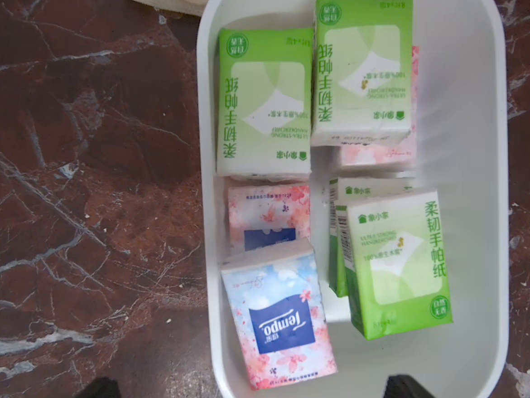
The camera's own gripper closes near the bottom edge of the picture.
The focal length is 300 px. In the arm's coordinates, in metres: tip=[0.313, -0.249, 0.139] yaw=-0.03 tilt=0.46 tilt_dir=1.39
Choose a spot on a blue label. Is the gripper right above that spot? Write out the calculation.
Blue label: at (281, 322)
Where the gripper would land: (241, 314)
Error right in the picture ≈ 0.023 m
Error up in the picture ≈ -0.004 m
Picture right, in the arm's axes = (cos(yaw), sin(yaw)) = (cos(-0.03), sin(-0.03)) = (1.000, -0.030)
Picture up, in the arm's axes = (-sin(yaw), cos(yaw)) = (0.030, 1.000)
Move = error right · picture right + error up · picture up = 0.023 · (1.000, -0.030) + (-0.004) · (0.030, 1.000) = (0.023, -0.005) m
Goal = tip + move = (0.313, -0.249) + (0.023, -0.005) = (0.336, -0.254) m
Length of the move = √(0.023² + (-0.005)²) = 0.024 m
Lined up (within 0.02 m)? 0.024 ≥ 0.02, so no
